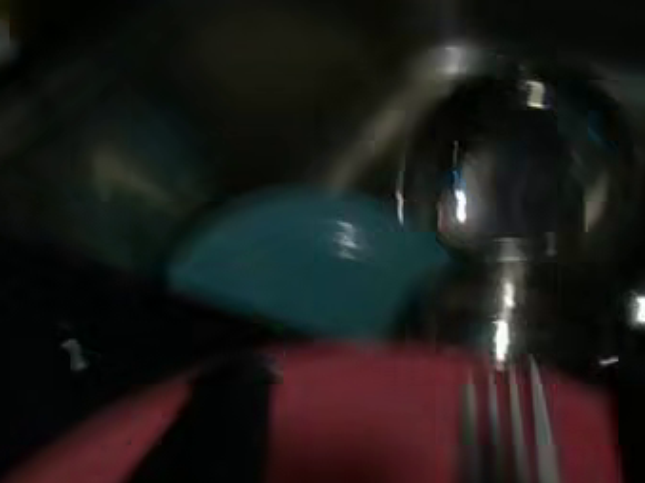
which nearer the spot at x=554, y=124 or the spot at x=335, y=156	spot at x=554, y=124
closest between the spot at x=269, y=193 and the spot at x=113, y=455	spot at x=113, y=455
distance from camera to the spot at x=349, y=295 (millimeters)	492
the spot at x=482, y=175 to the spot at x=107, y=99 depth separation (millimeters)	98
